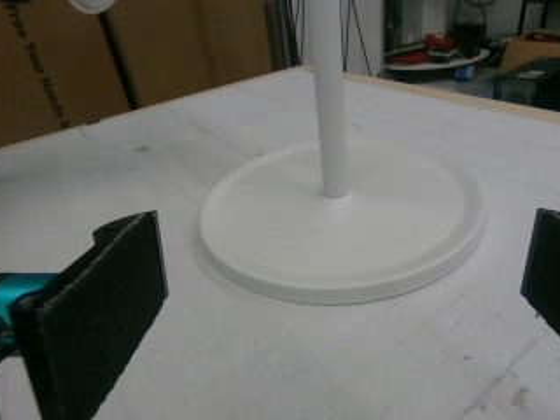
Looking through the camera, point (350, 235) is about 9.3 inches away.
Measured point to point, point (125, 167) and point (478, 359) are 14.9 inches apart.
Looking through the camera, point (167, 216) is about 12.4 inches away.
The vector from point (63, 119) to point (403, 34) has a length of 102.5 inches.
